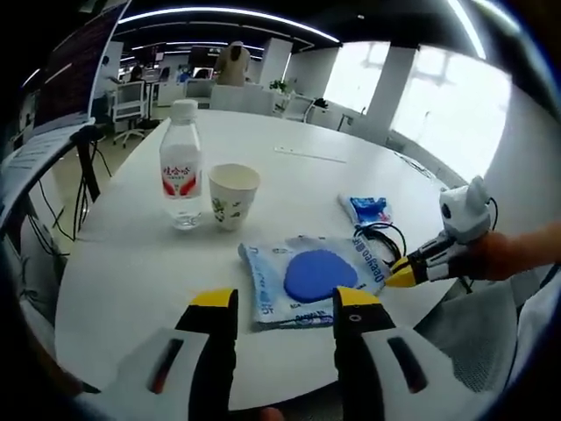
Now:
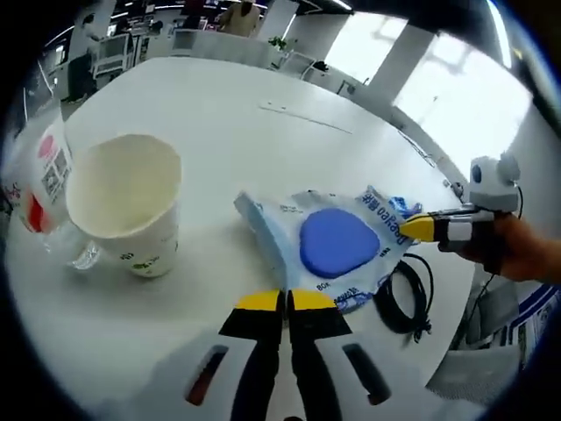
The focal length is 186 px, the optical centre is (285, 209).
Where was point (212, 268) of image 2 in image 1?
[265, 226]
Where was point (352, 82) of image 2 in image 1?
[351, 113]
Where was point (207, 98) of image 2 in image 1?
[239, 146]
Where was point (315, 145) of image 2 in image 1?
[315, 172]
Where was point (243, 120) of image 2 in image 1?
[267, 160]
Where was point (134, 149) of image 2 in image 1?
[235, 168]
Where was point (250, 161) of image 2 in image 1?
[276, 183]
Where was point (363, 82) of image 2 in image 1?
[360, 111]
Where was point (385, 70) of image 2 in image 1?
[378, 97]
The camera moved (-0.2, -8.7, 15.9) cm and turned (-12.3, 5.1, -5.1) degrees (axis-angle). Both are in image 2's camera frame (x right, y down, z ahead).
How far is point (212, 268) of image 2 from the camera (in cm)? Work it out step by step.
In image 1: (265, 226)
Lens distortion: too large to triangulate
Estimated depth ≈ 13.2 cm
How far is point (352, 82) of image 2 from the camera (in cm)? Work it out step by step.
In image 1: (351, 113)
Lens distortion: too large to triangulate
Estimated depth ≈ 272.7 cm
